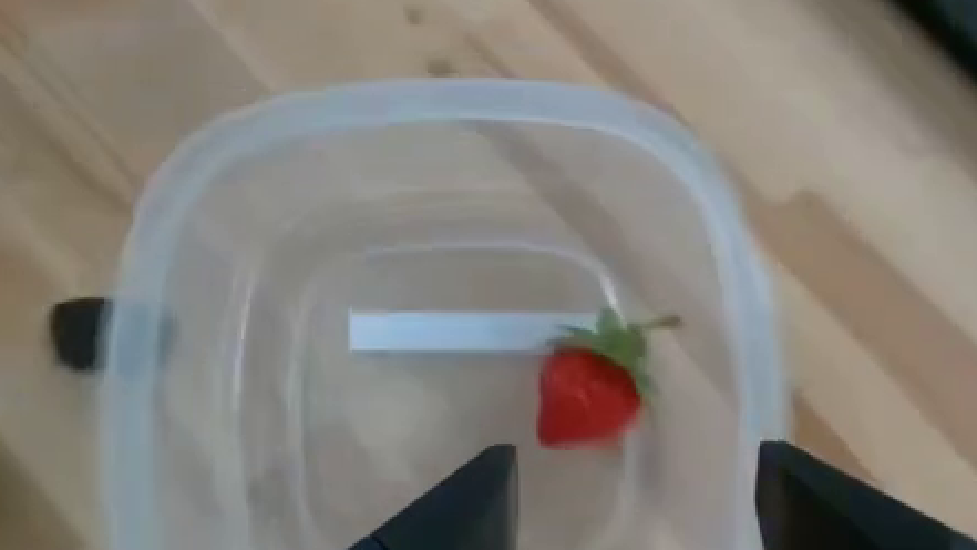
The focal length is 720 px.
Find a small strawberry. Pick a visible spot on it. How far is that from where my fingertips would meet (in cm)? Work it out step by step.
Where the fingertips would meet: pixel (647, 476), depth ≈ 10.9 cm
Small strawberry: pixel (592, 373), depth ≈ 20.3 cm
Forward = object depth - fingertip depth = 20.3 - 10.9 = 9.4 cm
Right of the fingertips ≈ -0.6 cm
Down from the fingertips ≈ -1.3 cm
Total distance = √(forward² + right² + down²) = √(9.4² + (-0.6)² + (-1.3)²) = 9.5 cm
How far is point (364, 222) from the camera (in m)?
0.236
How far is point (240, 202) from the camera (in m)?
0.235
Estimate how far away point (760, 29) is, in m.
0.254
